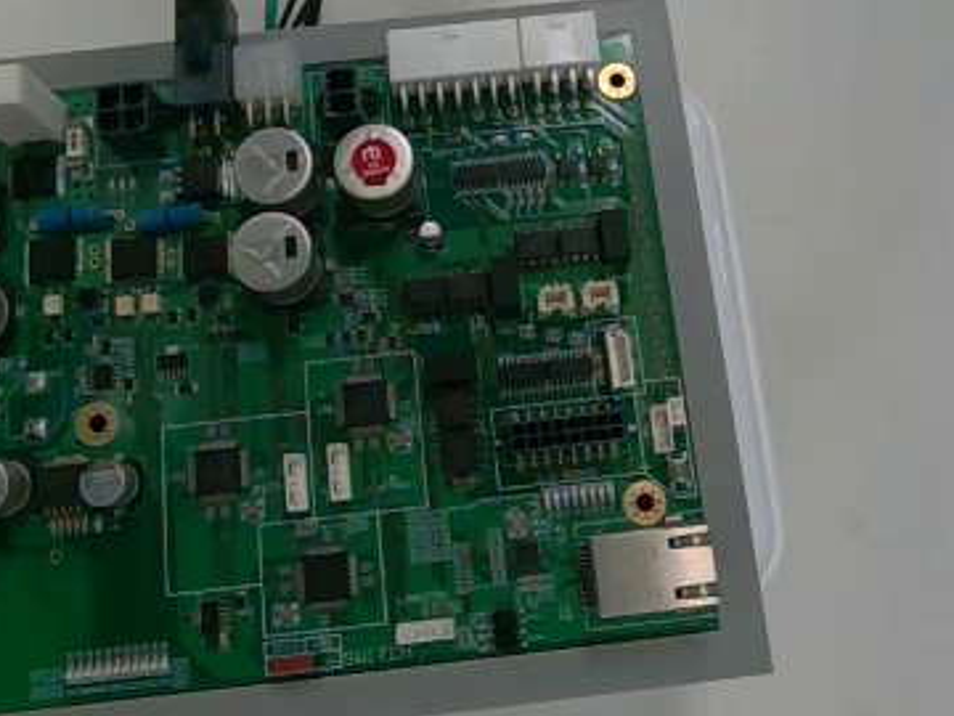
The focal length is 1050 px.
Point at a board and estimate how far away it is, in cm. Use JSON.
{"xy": [510, 420], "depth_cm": 23.3}
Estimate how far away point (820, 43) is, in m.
0.412
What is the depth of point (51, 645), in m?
0.221
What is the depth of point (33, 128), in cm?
24.2
